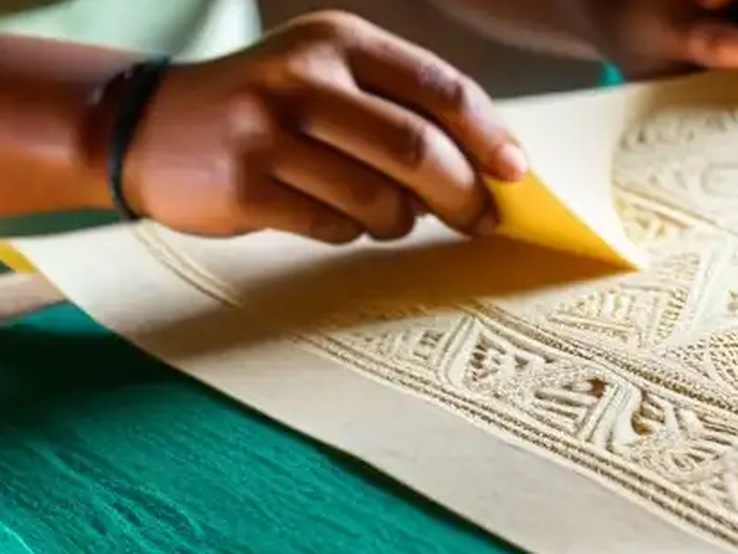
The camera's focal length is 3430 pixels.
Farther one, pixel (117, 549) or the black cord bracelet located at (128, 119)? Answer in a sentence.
For pixel (117, 549) versus the black cord bracelet located at (128, 119), the deeper object is the black cord bracelet located at (128, 119).

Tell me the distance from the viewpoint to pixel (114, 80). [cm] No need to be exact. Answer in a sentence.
The depth of pixel (114, 80) is 134 centimeters.

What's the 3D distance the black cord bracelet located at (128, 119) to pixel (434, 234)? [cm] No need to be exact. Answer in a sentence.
A straight line from the black cord bracelet located at (128, 119) to pixel (434, 234) would be 13 centimeters long.

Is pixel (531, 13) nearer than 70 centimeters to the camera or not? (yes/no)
No.

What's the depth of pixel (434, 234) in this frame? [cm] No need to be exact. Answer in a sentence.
The camera sees pixel (434, 234) at a depth of 136 centimeters.

